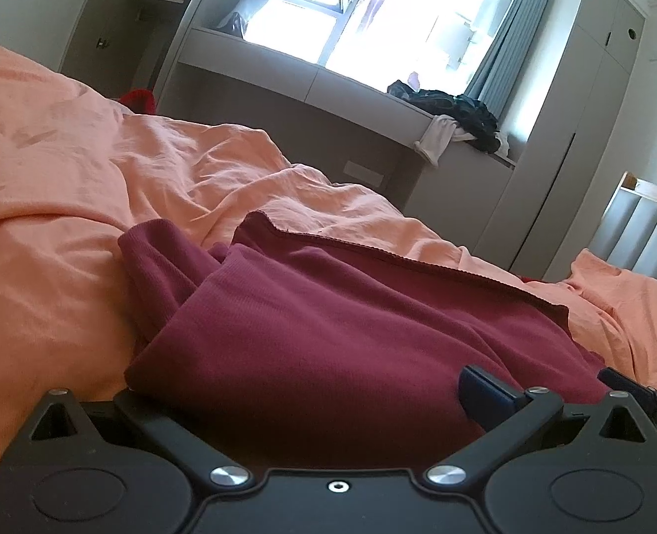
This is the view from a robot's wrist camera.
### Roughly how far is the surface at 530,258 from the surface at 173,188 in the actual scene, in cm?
approx. 211 cm

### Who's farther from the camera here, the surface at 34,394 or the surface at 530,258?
the surface at 530,258

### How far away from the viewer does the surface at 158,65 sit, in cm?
approx. 140 cm

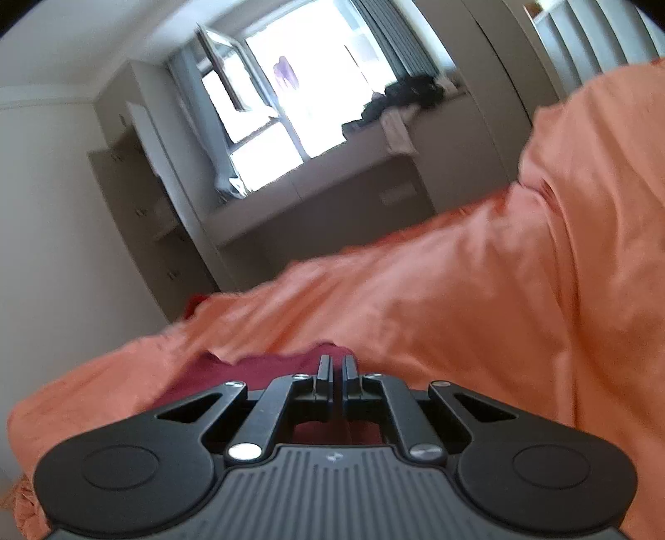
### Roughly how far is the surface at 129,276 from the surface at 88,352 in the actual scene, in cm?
approx. 66 cm

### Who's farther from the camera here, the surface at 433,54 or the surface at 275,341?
the surface at 433,54

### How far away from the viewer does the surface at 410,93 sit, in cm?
approx. 137 cm

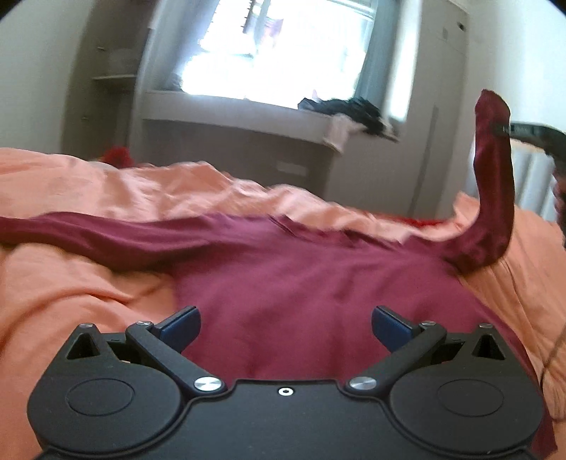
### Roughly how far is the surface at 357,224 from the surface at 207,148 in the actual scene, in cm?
approx. 189 cm

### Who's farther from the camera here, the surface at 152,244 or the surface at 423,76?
the surface at 423,76

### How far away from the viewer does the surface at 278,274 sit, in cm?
approx. 33 cm

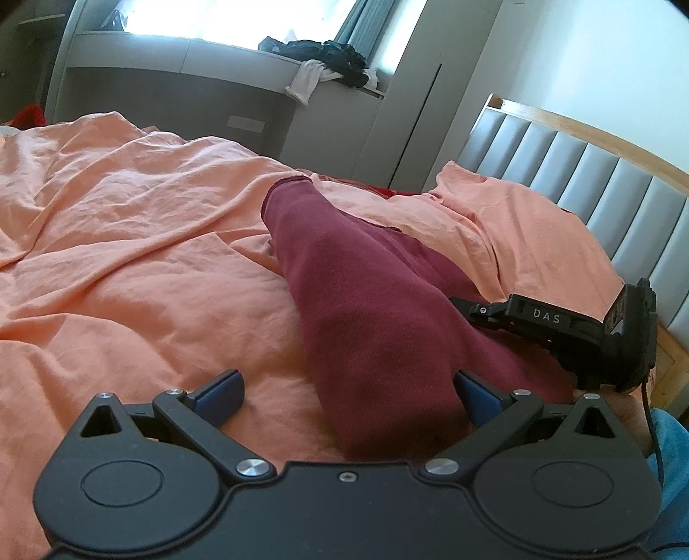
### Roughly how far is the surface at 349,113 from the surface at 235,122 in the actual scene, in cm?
approx. 82 cm

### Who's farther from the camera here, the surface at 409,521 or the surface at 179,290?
the surface at 179,290

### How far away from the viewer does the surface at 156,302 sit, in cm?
approx. 18 cm

